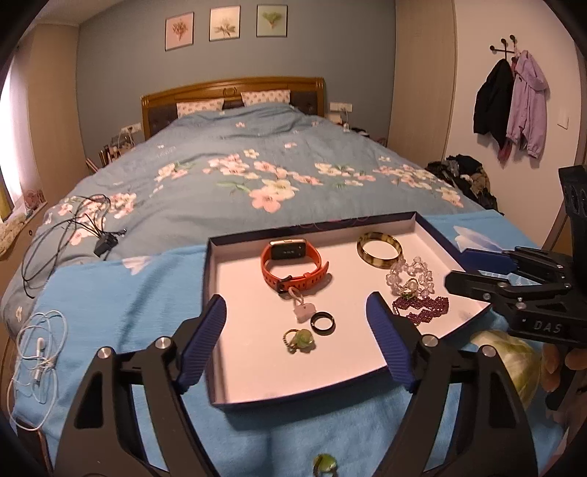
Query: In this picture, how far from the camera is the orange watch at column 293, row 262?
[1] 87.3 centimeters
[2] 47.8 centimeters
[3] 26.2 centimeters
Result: [3]
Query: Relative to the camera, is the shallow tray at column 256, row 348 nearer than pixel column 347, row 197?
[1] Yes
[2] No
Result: [1]
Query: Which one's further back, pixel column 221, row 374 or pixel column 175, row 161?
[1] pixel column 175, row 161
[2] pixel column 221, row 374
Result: [1]
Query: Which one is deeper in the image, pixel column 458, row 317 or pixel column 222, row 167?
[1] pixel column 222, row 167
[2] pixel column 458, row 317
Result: [1]
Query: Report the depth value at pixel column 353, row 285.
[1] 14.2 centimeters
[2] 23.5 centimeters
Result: [2]
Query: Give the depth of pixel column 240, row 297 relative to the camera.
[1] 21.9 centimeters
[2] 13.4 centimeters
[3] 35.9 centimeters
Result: [1]
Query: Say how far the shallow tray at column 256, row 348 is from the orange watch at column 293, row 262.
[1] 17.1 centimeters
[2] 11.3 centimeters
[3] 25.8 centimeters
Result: [2]
